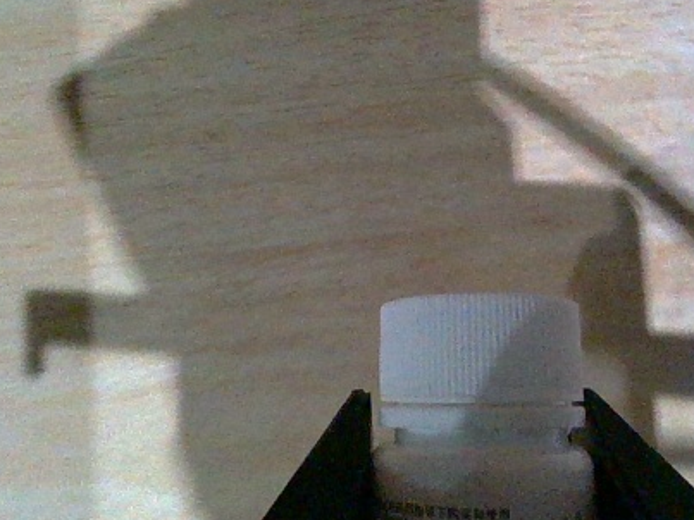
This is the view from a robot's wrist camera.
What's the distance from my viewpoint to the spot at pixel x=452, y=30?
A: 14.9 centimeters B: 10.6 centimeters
A
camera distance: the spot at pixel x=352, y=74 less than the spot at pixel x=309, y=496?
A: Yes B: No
B
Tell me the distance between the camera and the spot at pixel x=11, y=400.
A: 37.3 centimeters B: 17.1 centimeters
B
